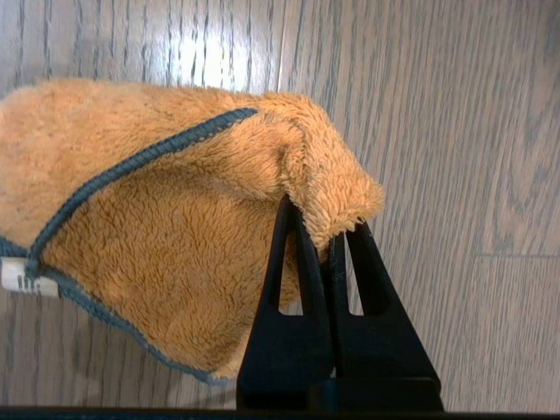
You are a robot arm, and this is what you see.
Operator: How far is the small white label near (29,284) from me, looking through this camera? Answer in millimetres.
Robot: about 154 mm
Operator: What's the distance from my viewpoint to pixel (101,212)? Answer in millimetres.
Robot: about 150 mm
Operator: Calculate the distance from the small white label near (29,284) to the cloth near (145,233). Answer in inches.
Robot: about 2.0 in
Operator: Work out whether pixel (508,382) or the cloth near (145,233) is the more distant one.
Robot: pixel (508,382)
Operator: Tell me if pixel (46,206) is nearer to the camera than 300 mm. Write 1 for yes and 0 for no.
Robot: 1
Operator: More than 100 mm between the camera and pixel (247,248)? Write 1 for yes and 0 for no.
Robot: 1
